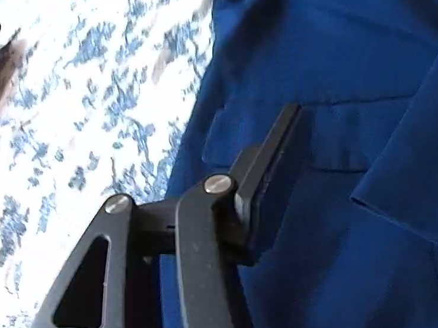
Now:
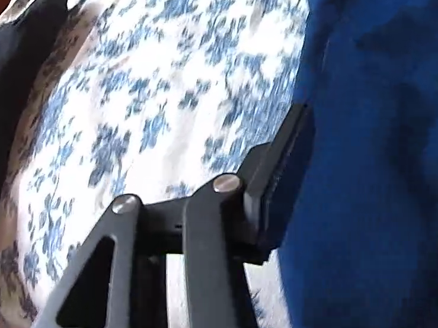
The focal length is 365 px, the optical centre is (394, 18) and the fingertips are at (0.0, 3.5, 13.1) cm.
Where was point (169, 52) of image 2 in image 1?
[74, 109]
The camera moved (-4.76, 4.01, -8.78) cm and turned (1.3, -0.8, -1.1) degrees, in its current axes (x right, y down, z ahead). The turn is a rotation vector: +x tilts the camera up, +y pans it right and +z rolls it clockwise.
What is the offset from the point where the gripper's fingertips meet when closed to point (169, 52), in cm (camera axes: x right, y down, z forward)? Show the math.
In image 1: (74, 109)
Lens distortion: too large to triangulate
Depth ≈ 28.3 cm
Right of the camera ≈ -20.3 cm
Down from the camera ≈ 3.0 cm
Offset = (right, down, depth) - fingertips = (-20.3, 3.0, 28.3) - (0.0, 3.5, 13.1) = (-20.3, -0.5, 15.2) cm
Would closing now pinch that exact spot? no
